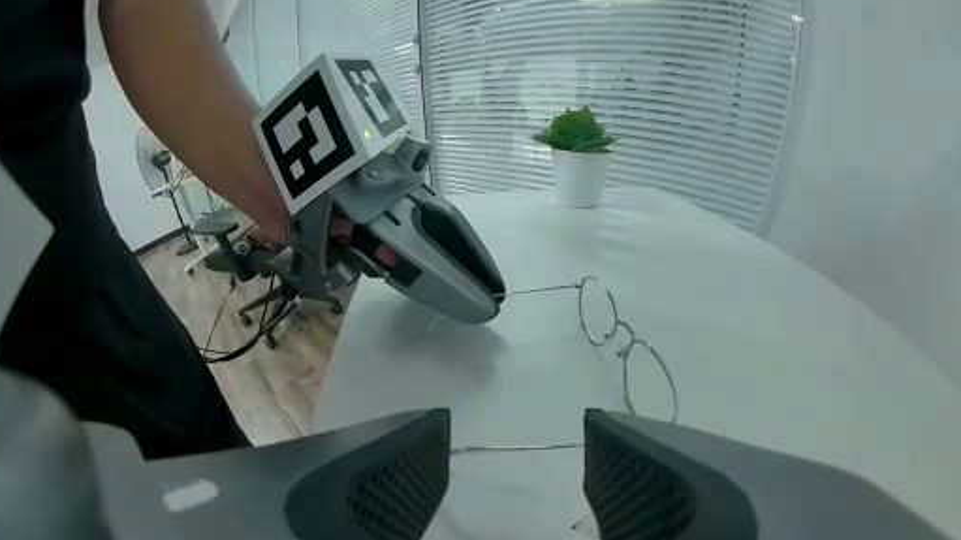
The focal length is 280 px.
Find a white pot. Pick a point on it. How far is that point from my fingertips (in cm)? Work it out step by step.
Where the fingertips would meet: pixel (498, 402), depth: about 10.7 cm
White pot: pixel (580, 175), depth: about 47.1 cm
Ahead = object depth - fingertip depth = 47.1 - 10.7 = 36.4 cm
Right of the fingertips: about 11.7 cm
Down from the fingertips: about -21.2 cm
Total distance = sqrt(ahead^2 + right^2 + down^2) = sqrt(36.4^2 + 11.7^2 + (-21.2)^2) = 43.7 cm
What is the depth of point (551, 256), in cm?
34.8
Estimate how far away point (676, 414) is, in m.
0.162
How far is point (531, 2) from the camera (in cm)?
63.1
